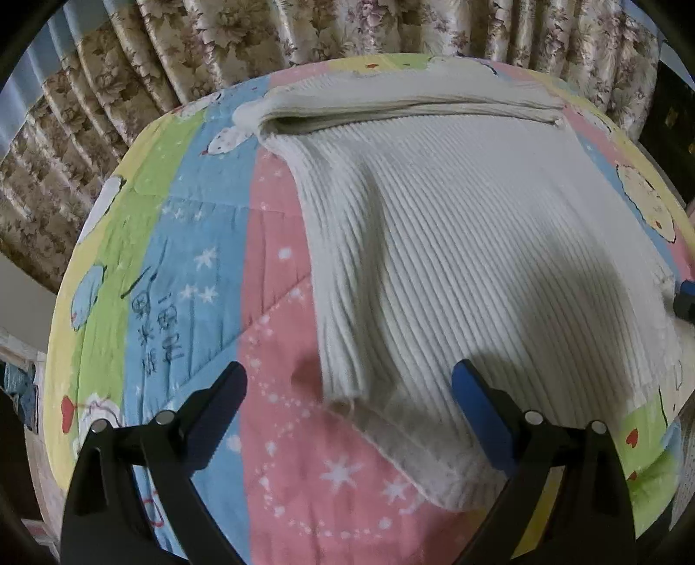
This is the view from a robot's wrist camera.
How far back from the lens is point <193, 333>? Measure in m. 0.155 metres.
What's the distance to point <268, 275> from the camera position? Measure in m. 0.170 metres.
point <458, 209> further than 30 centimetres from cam Nope.
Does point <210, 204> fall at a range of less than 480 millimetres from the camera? Yep.
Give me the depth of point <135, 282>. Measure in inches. 7.3 inches.
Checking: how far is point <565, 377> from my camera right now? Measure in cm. 10.3 centimetres.
